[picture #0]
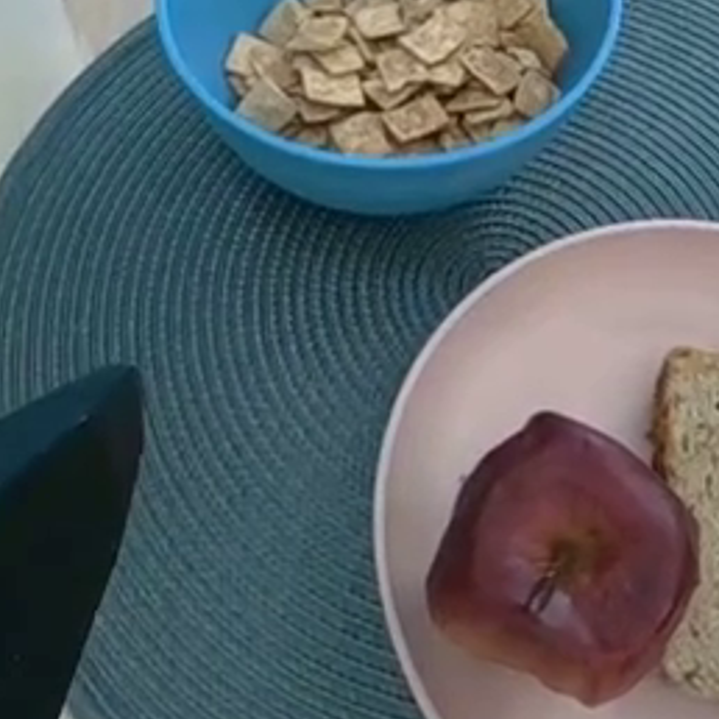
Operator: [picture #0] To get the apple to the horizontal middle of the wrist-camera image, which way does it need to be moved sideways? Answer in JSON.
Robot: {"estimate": "left"}
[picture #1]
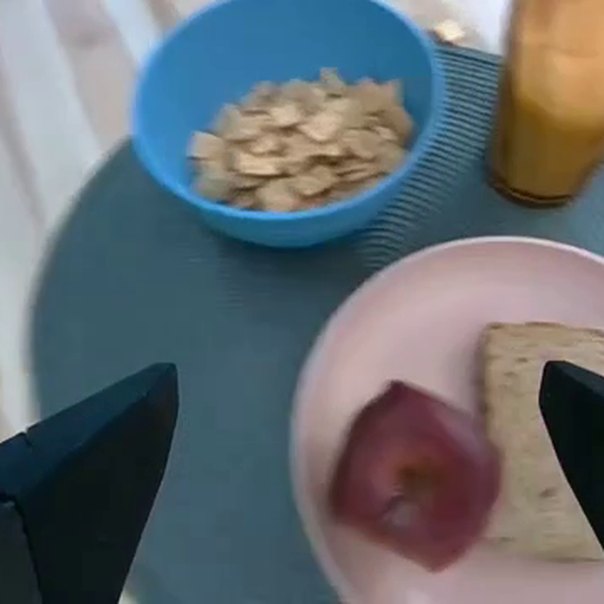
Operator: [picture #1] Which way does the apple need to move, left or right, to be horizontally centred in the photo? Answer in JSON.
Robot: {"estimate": "left"}
